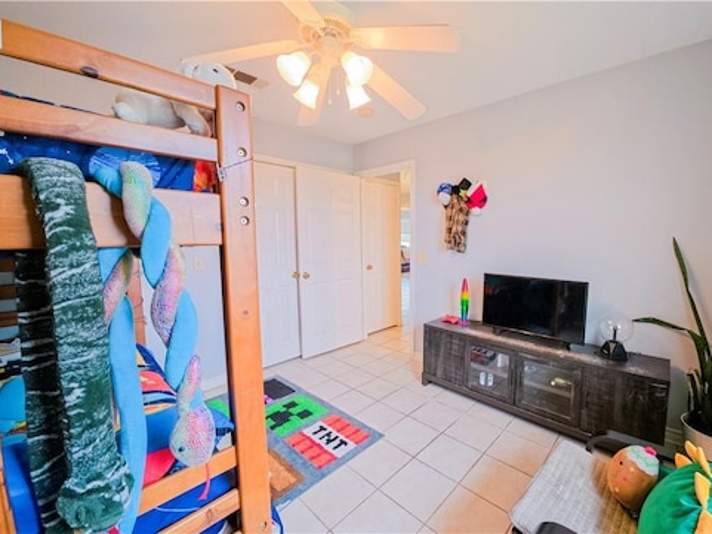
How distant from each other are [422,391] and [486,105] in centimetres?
257

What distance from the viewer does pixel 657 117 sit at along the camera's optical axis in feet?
5.76

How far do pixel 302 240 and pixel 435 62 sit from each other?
6.88 ft

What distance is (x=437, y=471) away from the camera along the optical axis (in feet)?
5.84

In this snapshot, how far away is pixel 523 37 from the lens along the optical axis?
5.54 ft

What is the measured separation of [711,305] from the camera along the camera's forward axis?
161cm

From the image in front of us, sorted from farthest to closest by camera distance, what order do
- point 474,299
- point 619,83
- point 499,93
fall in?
point 474,299, point 499,93, point 619,83

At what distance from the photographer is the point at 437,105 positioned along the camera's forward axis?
2669 mm

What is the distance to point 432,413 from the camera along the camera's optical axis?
236 cm

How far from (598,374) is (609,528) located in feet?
3.46

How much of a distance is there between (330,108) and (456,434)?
2811mm

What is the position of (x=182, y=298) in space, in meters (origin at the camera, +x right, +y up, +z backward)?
(-0.35, -0.06, -0.71)

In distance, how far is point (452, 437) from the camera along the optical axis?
206cm

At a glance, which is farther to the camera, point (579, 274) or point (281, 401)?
point (281, 401)

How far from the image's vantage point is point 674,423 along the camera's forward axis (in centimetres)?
177

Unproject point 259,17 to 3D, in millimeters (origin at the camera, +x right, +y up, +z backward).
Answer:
(-468, 1287, -1703)

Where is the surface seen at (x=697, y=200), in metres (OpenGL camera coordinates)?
(2.11, 0.41, -1.63)

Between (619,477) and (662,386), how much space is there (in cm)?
93

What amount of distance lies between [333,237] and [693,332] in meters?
3.18

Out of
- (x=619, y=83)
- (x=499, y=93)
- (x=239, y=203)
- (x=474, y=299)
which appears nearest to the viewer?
(x=239, y=203)

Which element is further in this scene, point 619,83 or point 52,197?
point 619,83

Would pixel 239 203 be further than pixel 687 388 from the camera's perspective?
No

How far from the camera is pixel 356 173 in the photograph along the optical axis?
3.92 m
